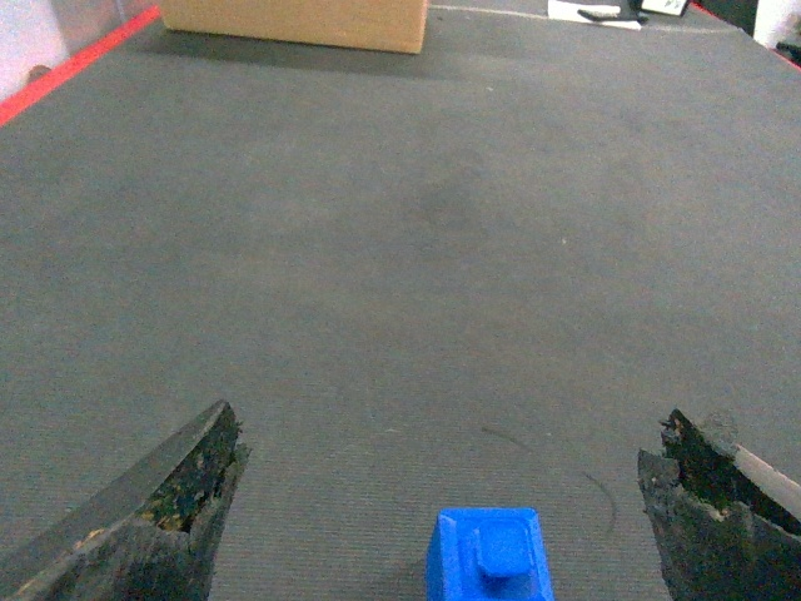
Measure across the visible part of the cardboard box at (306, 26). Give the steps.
True span ≈ 44.6 cm
Opposite edges: (167, 26), (423, 26)
Span in pixels = 423 - 167 = 256 px
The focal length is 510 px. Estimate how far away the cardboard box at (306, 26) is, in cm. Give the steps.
Distance from the camera = focal length * true span / span in pixels = 510 * 44.6 / 256 = 88.9 cm
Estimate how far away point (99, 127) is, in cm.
61.7
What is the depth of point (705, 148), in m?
0.708
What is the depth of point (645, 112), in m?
0.790
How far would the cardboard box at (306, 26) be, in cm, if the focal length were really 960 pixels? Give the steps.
Distance from the camera = focal length * true span / span in pixels = 960 * 44.6 / 256 = 167.2 cm
